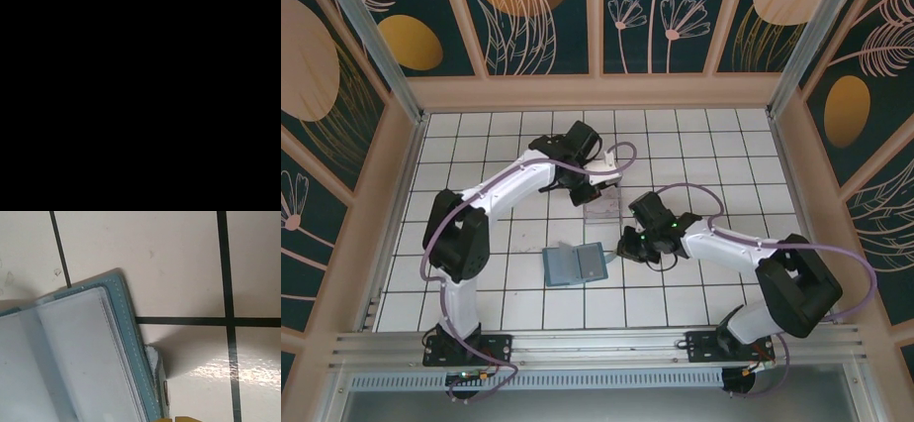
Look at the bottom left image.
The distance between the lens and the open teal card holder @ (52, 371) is 183 millimetres.
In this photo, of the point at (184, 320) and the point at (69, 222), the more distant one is the point at (69, 222).
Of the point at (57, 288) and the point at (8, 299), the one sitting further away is the point at (8, 299).
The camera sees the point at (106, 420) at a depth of 168 millimetres.
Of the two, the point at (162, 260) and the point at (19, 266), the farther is the point at (19, 266).
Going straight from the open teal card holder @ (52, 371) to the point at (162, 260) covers 109 millimetres.
